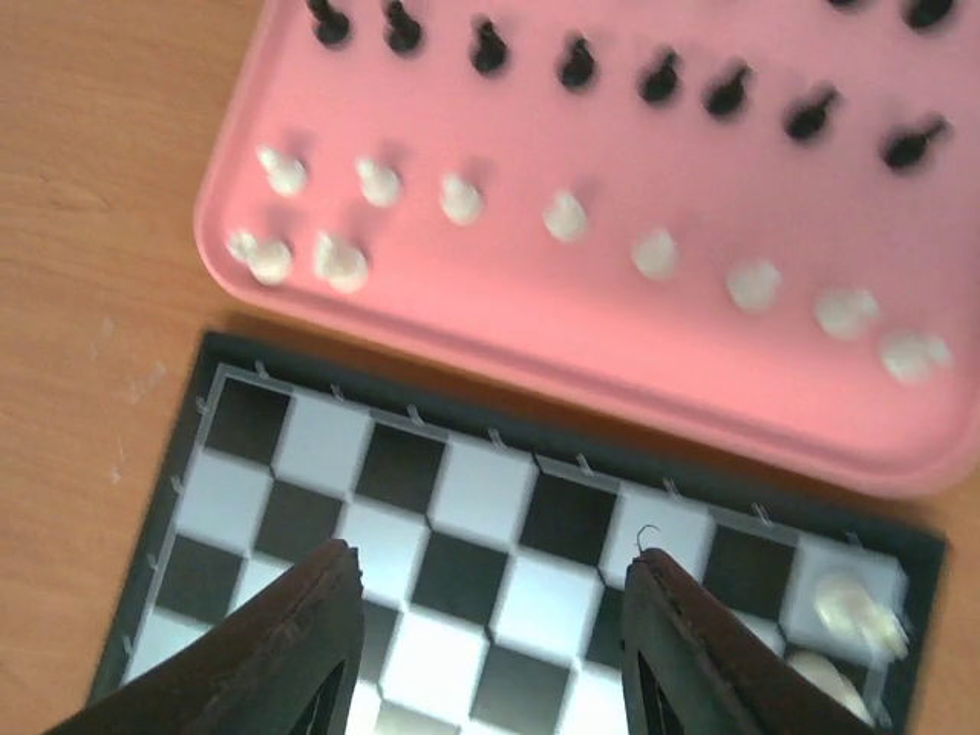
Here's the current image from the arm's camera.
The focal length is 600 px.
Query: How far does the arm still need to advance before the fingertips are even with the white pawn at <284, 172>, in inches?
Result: 7.1
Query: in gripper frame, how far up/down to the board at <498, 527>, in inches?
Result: down 2.9
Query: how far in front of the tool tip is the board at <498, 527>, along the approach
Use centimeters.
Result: 9.9
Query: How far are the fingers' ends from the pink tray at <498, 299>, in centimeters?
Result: 15.5
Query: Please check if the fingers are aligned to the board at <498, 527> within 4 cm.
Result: No.
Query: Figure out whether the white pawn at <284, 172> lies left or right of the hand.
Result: left
